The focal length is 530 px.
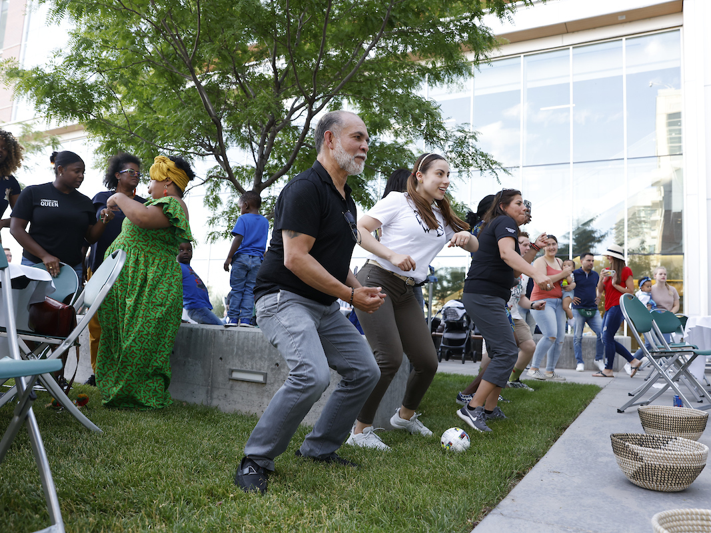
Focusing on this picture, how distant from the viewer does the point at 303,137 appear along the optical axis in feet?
22.9

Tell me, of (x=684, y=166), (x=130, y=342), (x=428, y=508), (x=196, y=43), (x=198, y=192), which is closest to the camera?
(x=428, y=508)

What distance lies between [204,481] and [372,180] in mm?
6129

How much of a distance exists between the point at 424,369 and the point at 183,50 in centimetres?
500

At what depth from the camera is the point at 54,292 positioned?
3727 millimetres

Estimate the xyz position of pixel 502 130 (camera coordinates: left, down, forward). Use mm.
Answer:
(-4306, -3981, 15475)

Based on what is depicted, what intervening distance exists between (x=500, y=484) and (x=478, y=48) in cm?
562

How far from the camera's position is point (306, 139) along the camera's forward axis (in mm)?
8123

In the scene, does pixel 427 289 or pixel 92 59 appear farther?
pixel 427 289

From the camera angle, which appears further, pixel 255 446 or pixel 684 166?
pixel 684 166

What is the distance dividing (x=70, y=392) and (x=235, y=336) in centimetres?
164

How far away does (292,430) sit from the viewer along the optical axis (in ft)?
8.26

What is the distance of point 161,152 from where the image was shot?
24.9ft

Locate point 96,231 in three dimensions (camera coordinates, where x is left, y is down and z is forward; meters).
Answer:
(2.31, -0.31, 4.85)

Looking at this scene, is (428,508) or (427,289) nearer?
(428,508)

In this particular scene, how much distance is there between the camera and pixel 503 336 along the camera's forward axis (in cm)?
403

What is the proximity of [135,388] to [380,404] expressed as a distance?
5.91 feet

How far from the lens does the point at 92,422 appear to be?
3.48 metres

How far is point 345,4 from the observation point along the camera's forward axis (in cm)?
626

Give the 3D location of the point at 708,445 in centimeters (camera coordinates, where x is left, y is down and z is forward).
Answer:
(-253, 129, 376)

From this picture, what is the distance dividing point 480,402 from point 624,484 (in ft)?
4.50

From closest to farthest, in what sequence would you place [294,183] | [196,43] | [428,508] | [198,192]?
[428,508] → [294,183] → [196,43] → [198,192]

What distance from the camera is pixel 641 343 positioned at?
15.5 ft
